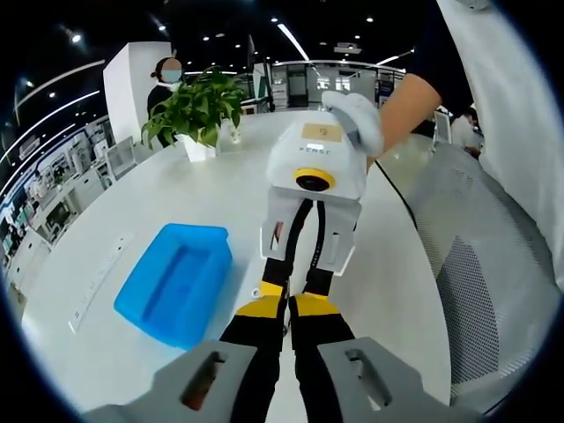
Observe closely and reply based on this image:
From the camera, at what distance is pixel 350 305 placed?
19.2 cm

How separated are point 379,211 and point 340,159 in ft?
0.873

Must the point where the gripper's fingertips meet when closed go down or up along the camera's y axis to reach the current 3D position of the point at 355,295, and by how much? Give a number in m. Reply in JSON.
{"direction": "down", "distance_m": 0.043}

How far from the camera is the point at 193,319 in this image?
0.511 ft

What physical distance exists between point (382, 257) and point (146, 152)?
10.455 ft

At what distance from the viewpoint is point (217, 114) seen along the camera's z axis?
511 millimetres

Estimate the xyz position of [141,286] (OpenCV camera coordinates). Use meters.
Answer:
(-0.203, 0.105, 0.189)

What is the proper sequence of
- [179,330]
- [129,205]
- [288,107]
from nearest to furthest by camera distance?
[179,330] < [129,205] < [288,107]

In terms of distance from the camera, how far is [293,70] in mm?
4667

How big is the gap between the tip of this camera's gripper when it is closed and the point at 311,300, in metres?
0.020

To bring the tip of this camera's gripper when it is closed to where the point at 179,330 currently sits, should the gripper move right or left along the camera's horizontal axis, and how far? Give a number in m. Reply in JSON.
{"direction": "left", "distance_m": 0.103}

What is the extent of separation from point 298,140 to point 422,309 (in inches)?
9.47

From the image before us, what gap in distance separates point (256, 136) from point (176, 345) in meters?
0.873

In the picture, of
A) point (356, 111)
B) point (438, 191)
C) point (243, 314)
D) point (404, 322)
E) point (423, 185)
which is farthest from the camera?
point (423, 185)

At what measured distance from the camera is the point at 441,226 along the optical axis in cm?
23.9

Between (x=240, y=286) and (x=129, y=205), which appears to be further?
(x=129, y=205)

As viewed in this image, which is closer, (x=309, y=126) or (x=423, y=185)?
(x=309, y=126)

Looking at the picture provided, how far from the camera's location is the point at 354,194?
0.131 meters

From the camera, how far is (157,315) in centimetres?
18.0

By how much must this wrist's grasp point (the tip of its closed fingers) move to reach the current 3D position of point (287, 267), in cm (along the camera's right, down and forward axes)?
(-0.2, -1.1, 3.9)

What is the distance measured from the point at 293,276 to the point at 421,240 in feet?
0.787

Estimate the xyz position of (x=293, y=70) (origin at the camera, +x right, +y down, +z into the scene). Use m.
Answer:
(0.238, -4.526, 4.647)

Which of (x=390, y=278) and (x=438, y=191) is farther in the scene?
(x=438, y=191)

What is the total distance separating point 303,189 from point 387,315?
0.178 metres

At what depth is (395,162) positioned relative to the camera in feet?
7.959

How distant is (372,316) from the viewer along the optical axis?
17.4 centimetres

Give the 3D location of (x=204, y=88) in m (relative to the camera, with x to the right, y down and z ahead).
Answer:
(-0.276, -0.420, 0.483)
